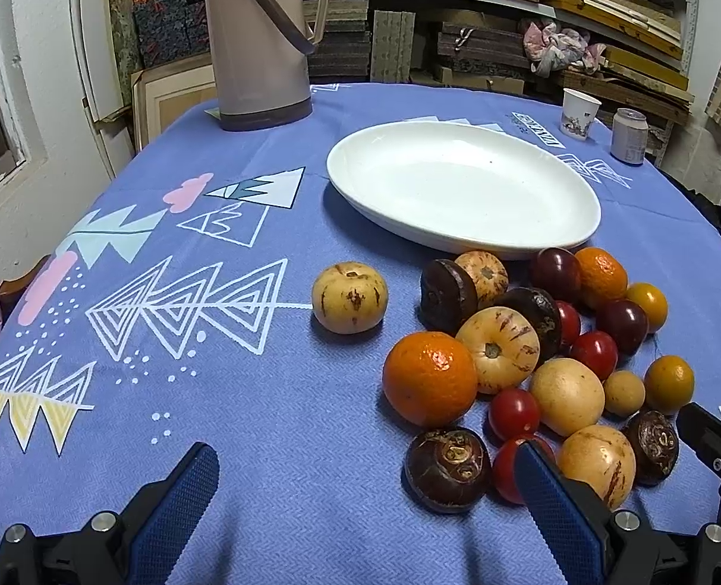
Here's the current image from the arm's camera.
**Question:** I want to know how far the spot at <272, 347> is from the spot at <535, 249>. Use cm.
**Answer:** Around 18.3 centimeters.

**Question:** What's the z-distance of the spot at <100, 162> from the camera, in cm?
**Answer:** The camera is 119.5 centimeters from the spot at <100, 162>.

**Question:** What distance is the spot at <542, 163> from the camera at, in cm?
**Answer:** It's about 36.2 centimeters away.

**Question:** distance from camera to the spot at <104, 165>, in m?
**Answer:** Maybe 1.220 meters.

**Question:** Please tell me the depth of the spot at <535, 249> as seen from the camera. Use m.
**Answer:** Somewhere near 0.228 meters.

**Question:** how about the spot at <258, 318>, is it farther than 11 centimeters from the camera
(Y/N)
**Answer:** Y

